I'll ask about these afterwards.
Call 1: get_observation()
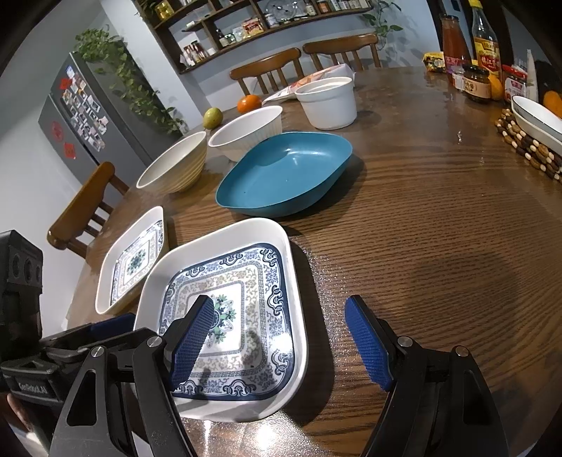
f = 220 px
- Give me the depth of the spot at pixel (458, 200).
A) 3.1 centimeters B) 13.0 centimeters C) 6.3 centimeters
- B
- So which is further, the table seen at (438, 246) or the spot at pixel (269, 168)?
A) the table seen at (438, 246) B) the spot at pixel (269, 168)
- B
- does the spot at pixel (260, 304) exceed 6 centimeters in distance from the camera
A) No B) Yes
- B
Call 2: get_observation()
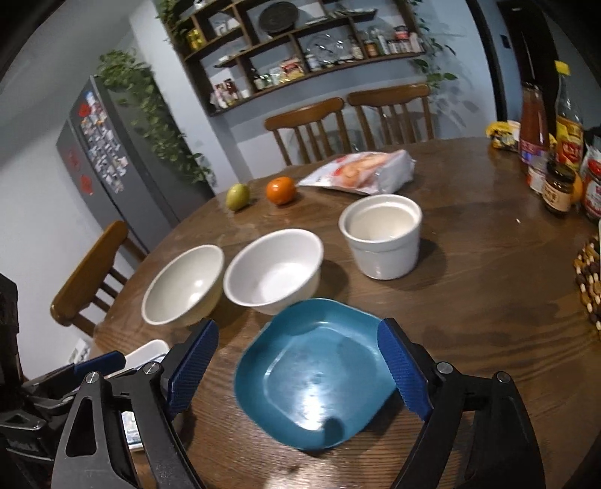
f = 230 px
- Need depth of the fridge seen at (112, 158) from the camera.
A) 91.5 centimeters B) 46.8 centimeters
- A
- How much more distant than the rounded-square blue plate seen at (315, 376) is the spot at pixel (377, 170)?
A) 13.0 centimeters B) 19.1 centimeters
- A
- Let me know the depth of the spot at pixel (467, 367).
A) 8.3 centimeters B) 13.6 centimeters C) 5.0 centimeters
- B
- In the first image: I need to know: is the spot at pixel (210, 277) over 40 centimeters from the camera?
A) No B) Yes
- A
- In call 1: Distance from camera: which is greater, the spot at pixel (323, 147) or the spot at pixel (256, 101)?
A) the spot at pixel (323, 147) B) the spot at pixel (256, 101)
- B
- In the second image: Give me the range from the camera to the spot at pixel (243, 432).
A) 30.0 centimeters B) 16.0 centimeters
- B
